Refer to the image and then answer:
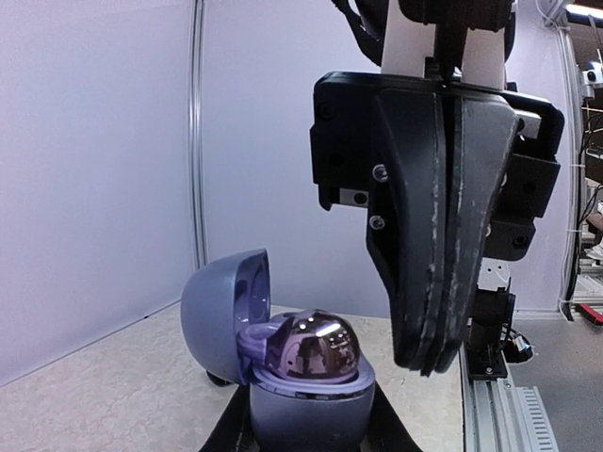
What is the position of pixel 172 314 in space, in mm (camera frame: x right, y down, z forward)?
(-326, 219, 775)

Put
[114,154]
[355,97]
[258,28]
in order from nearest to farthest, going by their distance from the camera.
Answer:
[355,97] < [114,154] < [258,28]

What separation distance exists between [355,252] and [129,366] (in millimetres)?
581

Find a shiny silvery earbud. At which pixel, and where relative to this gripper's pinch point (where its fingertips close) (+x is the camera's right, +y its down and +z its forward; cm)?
(314, 347), offset (0.1, -2.7, -3.3)

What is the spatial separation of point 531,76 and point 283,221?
74.6cm

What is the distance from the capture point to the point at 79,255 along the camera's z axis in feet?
1.975

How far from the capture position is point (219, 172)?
0.940 metres

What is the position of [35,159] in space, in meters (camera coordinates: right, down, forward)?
(-0.516, -0.130, 0.490)

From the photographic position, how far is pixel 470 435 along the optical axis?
13.21 inches

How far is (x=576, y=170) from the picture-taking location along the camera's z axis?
58.4 cm

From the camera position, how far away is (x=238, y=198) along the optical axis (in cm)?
92.8

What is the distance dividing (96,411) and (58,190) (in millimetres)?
431

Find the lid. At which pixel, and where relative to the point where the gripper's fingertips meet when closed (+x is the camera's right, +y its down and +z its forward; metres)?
(221, 315), offset (-0.016, -0.034, -0.035)

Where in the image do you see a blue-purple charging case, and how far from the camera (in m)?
[306, 410], 0.057 m

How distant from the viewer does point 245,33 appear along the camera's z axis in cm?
84.3

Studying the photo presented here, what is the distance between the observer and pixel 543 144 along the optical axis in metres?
0.103

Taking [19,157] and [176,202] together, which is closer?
[19,157]

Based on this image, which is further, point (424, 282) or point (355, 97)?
point (355, 97)

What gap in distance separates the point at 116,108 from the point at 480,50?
0.789 m

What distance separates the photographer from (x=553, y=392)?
14.65 inches
